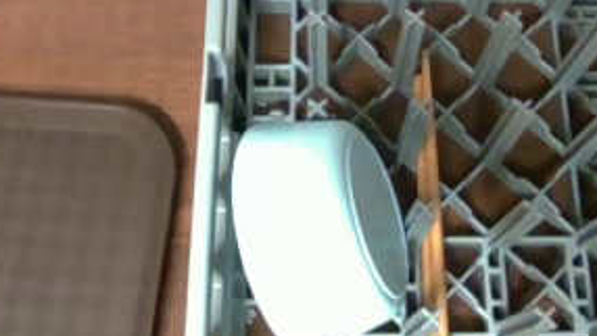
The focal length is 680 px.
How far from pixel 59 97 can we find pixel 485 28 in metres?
0.288

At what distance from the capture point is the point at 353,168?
1.026 feet

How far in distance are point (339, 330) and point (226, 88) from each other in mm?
140

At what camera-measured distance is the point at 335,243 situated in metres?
0.294

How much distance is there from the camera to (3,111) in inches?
17.69

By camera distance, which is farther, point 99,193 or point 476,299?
point 99,193

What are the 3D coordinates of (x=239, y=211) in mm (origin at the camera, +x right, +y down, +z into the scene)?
(-25, 19, 298)

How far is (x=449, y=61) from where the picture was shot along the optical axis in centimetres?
43.9

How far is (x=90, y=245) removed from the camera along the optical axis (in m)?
0.420

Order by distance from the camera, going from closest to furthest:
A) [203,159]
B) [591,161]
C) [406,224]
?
[203,159], [406,224], [591,161]

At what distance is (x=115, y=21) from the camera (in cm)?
47.4

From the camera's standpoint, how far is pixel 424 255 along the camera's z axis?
37.7 cm

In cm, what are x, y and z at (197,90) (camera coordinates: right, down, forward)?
(-6.7, -5.2, 45.5)

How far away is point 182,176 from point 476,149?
185 millimetres

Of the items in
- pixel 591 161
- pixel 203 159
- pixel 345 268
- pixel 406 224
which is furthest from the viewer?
pixel 591 161

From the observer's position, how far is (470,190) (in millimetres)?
413

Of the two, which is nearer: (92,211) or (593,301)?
(593,301)

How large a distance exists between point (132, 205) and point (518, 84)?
0.848 feet

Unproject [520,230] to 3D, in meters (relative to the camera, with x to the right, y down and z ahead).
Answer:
(0.129, 0.036, 0.386)

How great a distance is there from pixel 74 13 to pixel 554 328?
37.5cm

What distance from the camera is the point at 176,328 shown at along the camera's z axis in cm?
40.3

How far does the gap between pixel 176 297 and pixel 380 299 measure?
151 millimetres

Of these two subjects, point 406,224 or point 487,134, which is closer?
point 406,224
